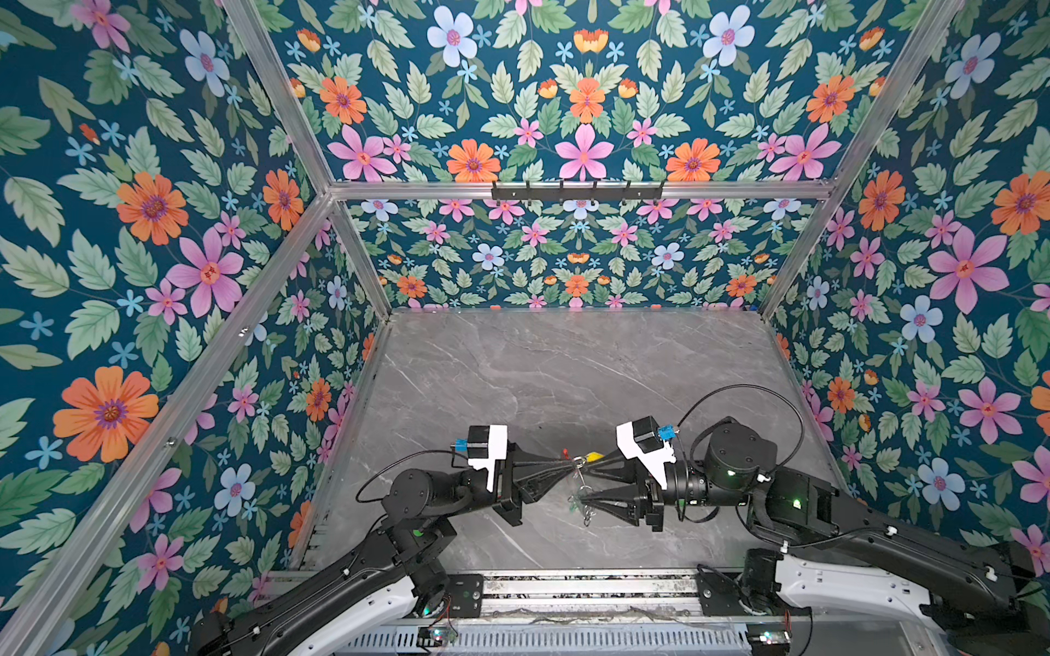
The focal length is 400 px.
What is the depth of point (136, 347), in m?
0.542
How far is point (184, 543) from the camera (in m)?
0.615
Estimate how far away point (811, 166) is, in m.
0.926
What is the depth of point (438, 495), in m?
0.491
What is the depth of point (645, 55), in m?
0.748
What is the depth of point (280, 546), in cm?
81.8
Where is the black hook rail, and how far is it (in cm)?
(563, 193), 94.5 cm
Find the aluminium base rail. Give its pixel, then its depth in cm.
(541, 598), 76.9 cm
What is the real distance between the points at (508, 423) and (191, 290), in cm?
64.7
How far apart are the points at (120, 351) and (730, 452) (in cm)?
77.4
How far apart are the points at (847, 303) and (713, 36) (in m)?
0.644
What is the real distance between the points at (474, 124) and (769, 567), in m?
0.995
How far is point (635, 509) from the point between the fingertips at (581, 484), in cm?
7.5
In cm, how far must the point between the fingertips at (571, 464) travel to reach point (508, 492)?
8.8
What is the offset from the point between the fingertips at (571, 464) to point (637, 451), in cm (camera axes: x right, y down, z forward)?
7.4, -3.3, -6.1
